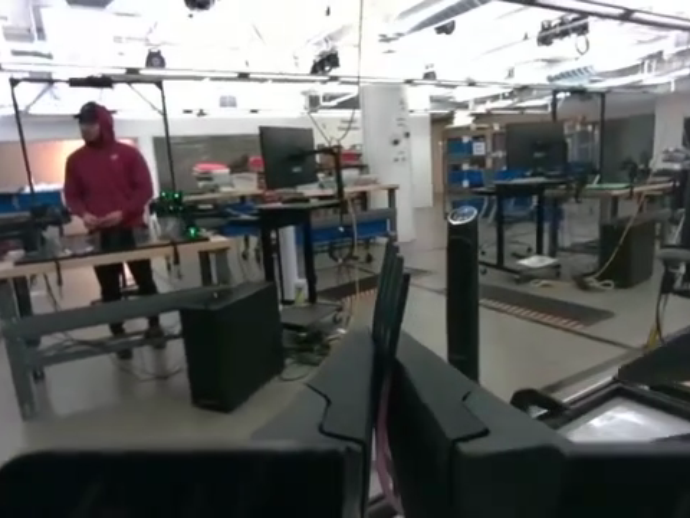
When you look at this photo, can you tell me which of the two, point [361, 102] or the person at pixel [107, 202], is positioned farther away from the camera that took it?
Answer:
Point [361, 102]
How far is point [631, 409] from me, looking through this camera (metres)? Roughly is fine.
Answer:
0.65 m
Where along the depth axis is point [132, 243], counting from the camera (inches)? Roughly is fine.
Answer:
105 in
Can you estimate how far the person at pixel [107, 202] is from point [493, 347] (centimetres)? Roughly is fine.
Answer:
266 cm
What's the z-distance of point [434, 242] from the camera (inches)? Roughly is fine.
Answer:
222 in
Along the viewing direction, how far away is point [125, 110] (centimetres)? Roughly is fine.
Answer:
432 cm
